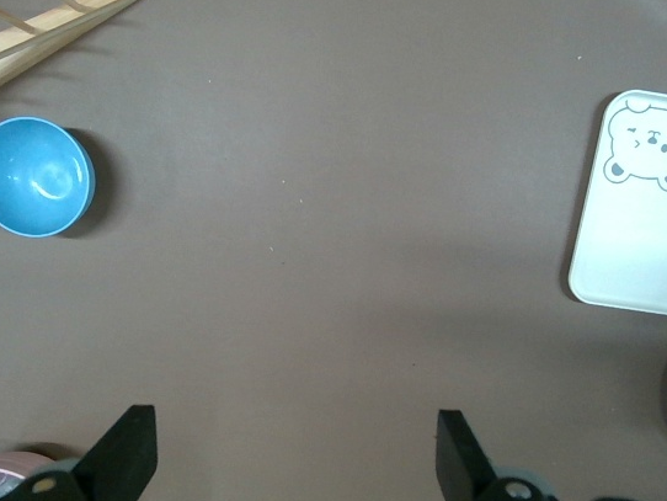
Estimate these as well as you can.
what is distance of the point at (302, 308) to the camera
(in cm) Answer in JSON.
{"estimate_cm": 61.3}
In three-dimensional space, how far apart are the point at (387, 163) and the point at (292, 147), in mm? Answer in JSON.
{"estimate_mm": 119}
